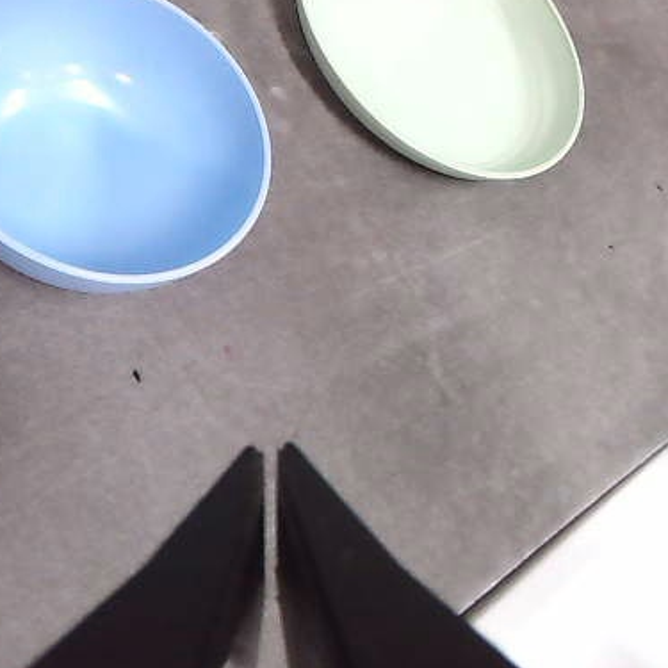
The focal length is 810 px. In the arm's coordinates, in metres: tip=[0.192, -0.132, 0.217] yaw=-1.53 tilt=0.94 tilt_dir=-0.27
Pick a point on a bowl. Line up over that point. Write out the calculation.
Bowl: pixel (93, 136)
Going straight down, the gripper lands at: (53, 620)
Offset right in the picture ≈ -0.012 m (as if seen from straight overhead; perspective puts the point's pixel right of the landing spot)
Offset up in the picture ≈ 0.192 m
Picture right, in the arm's axes = (cos(yaw), sin(yaw)) = (cos(-1.53), sin(-1.53)) = (0.041, -0.999)
Picture up, in the arm's axes = (-sin(yaw), cos(yaw)) = (0.999, 0.041)
Move = offset right * picture right + offset up * picture up = -0.012 * (0.041, -0.999) + 0.192 * (0.999, 0.041) = (0.191, 0.020) m
Target = tip + move = (0.192, -0.132) + (0.191, 0.020) = (0.383, -0.112) m
Distance to move = sqrt(0.191^2 + 0.020^2) = 0.192 m
Lined up before moving (within 0.02 m)? 0.192 >= 0.02, so no
